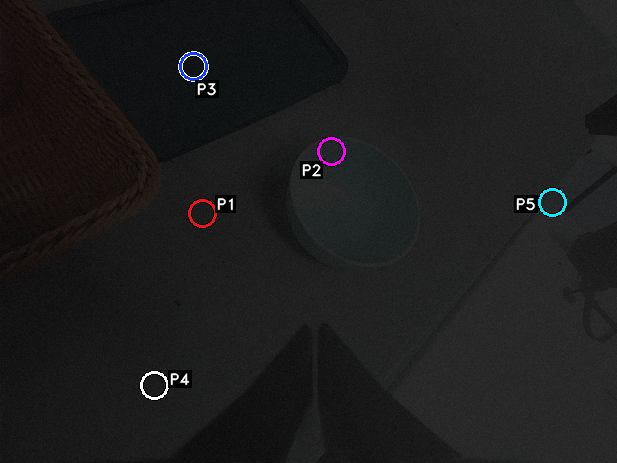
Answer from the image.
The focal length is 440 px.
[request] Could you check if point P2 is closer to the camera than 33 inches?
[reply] Yes.
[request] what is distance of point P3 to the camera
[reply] About 16.3 inches.
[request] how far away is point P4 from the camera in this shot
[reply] About 11.8 inches.
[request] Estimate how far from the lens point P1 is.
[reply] About 14.3 inches.
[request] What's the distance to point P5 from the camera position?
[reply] About 21.7 inches.
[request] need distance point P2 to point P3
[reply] About 6.2 inches.
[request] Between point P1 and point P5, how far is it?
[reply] About 17.0 inches.
